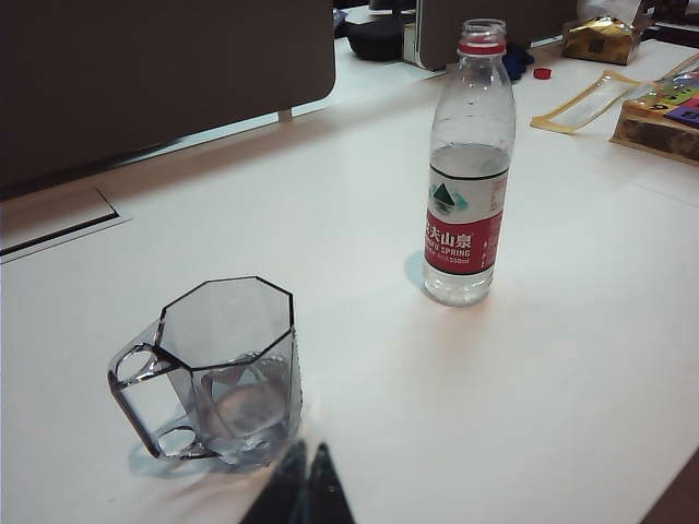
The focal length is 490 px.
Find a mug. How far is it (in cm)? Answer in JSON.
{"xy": [222, 343], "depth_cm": 33.9}
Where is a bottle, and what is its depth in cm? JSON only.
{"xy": [472, 141], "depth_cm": 35.8}
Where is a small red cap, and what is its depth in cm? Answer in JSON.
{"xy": [542, 73], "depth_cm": 98.8}
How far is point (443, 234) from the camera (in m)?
0.41
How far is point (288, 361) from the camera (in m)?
0.29
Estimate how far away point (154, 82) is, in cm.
65.5
